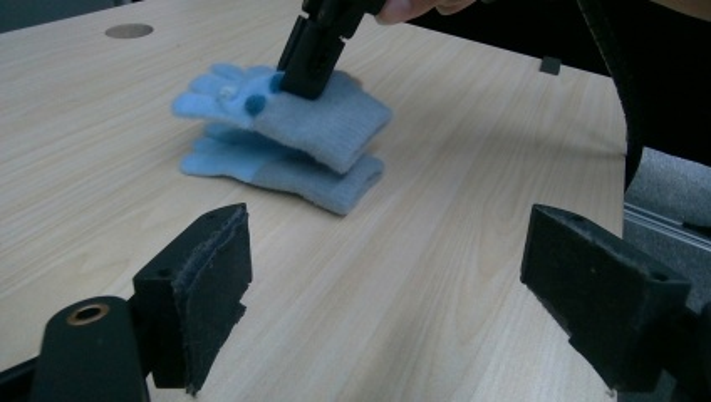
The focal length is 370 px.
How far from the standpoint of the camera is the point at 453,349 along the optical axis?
169 mm

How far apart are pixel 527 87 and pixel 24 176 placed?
16.86 inches

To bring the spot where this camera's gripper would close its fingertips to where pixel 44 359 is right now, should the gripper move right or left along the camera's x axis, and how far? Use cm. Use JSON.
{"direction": "left", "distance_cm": 5.4}

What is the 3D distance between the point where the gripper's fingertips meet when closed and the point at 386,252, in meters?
0.098

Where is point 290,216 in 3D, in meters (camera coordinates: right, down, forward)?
(-0.040, 0.010, 0.223)

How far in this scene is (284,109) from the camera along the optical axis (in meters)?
0.208

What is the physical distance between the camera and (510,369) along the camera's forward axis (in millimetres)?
164

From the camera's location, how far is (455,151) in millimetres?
285

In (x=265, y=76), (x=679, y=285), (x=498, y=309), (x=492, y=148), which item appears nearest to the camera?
(x=679, y=285)

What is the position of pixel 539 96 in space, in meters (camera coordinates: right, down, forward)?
(0.184, -0.105, 0.363)

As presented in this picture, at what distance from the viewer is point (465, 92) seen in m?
0.358

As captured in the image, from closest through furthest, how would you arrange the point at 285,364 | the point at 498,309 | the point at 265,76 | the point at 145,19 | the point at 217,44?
the point at 285,364 < the point at 498,309 < the point at 265,76 < the point at 217,44 < the point at 145,19

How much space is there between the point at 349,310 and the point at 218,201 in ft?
0.359

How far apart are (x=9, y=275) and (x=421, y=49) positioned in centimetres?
41.5

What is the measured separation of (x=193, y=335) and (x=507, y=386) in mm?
144

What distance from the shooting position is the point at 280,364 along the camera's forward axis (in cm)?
15.9

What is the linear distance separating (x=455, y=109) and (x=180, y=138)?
0.233 m

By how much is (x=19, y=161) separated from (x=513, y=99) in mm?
403

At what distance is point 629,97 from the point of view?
26.3cm

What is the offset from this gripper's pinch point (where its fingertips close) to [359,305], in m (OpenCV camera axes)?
(-0.008, 0.045, 0.069)

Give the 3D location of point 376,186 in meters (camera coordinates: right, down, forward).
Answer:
(0.014, -0.010, 0.248)

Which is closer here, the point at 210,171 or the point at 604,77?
the point at 210,171

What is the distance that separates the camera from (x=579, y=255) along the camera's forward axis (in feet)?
0.257

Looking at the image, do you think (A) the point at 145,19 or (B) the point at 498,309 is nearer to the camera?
(B) the point at 498,309

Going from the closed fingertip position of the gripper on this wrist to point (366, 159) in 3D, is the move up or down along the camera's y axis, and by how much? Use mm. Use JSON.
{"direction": "up", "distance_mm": 35}

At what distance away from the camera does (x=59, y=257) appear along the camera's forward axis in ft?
0.623

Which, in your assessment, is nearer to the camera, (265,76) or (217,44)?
(265,76)
